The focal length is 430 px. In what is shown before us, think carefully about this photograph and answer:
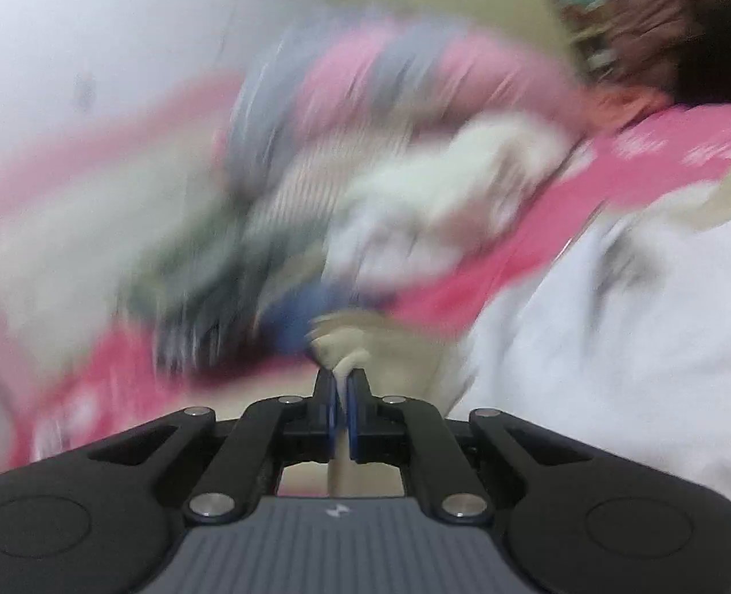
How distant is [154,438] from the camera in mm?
76

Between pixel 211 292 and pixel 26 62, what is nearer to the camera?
pixel 211 292

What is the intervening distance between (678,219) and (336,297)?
0.379m

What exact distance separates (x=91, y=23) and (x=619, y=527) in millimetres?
1789

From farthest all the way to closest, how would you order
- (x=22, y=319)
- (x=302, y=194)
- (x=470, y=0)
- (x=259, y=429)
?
(x=470, y=0)
(x=22, y=319)
(x=302, y=194)
(x=259, y=429)

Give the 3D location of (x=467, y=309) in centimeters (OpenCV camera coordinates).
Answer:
(10.0, 1.3, 41.2)

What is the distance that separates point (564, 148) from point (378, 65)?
345 mm

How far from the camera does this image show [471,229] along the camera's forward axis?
0.482m

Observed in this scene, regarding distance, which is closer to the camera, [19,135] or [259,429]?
[259,429]

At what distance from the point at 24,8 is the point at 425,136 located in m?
1.492

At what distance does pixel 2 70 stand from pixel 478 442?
62.71 inches

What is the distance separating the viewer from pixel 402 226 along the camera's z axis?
1.635ft

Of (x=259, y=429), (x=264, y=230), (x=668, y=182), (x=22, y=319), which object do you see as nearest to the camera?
(x=259, y=429)

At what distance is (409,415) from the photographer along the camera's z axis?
0.093 m

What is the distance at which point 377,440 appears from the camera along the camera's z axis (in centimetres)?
9.1

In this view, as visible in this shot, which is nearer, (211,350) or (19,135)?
(211,350)

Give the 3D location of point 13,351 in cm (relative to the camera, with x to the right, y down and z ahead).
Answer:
(-96.1, 15.5, 87.7)

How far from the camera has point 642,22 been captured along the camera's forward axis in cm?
61.1

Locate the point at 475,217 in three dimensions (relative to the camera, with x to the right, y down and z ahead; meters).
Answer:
(0.126, -0.091, 0.475)

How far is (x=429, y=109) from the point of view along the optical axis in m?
0.669

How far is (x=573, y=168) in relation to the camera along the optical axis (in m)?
0.594

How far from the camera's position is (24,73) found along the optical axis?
915 mm

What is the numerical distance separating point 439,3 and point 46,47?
2.044 metres
